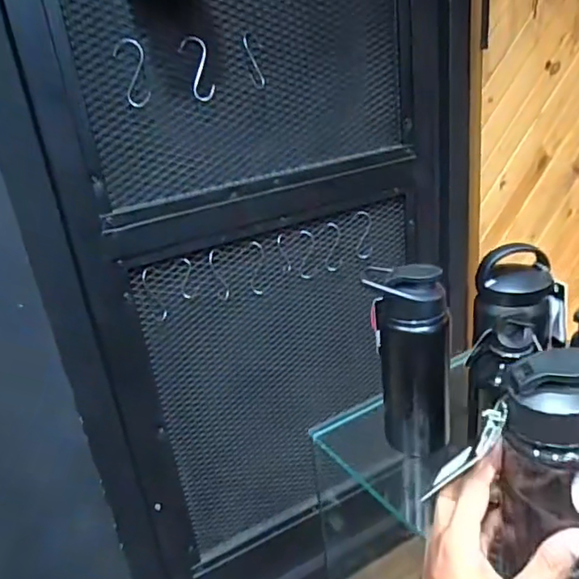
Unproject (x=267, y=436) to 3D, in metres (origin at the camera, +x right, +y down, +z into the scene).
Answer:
(-0.058, 0.382, 1.416)

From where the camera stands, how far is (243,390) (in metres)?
1.347

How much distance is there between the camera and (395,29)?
4.002ft

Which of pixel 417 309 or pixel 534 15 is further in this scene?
pixel 534 15

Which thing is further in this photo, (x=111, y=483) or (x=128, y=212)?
(x=111, y=483)

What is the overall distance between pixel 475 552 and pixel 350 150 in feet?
3.458

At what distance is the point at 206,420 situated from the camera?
4.278ft

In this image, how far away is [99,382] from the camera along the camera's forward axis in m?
1.125

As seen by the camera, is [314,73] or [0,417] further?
[314,73]

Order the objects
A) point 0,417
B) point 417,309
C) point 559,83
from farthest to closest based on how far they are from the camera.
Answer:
point 559,83
point 0,417
point 417,309

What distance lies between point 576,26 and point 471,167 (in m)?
0.471

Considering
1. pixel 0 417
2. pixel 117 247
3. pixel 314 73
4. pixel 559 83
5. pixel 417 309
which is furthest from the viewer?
pixel 559 83

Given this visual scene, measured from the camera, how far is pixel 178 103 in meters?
1.056

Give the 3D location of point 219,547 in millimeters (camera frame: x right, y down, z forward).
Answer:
(-180, 666, 1401)

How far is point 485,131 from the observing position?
4.684 feet

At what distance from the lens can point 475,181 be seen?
1.471 m

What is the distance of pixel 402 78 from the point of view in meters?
1.275

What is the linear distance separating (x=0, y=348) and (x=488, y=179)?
1.238 m

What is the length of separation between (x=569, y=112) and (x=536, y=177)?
0.659 ft

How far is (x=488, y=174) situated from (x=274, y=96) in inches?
26.08

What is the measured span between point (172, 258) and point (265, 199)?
0.237 metres

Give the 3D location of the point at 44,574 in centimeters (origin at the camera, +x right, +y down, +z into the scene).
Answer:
(-42.6, 49.7, 94.7)

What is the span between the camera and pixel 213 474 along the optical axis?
53.32 inches
